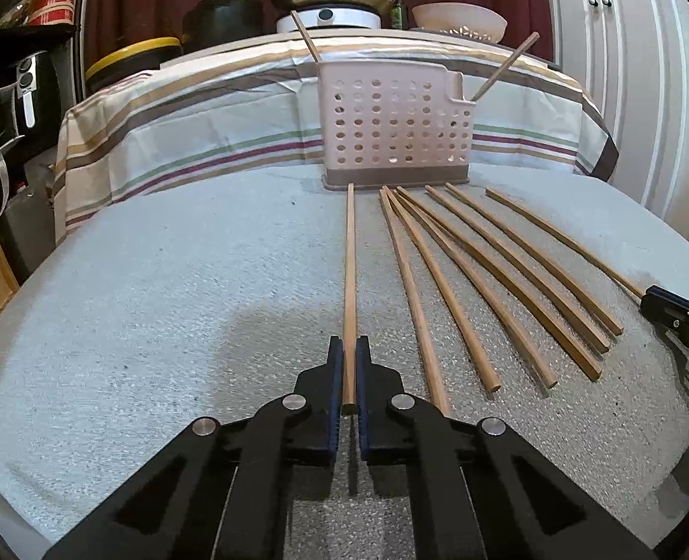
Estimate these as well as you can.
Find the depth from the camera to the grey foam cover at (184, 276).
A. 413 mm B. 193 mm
B.
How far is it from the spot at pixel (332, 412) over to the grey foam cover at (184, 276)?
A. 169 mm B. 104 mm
A.
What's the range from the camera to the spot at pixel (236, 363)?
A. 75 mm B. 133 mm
B.
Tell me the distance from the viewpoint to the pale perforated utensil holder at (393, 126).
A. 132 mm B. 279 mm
B.
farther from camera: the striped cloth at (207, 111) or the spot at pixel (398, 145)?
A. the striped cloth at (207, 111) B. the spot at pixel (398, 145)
A.
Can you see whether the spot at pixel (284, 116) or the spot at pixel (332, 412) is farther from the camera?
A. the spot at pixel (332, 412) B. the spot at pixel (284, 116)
B.
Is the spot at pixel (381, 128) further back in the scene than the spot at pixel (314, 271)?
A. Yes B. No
A.
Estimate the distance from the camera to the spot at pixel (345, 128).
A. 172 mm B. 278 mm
B.
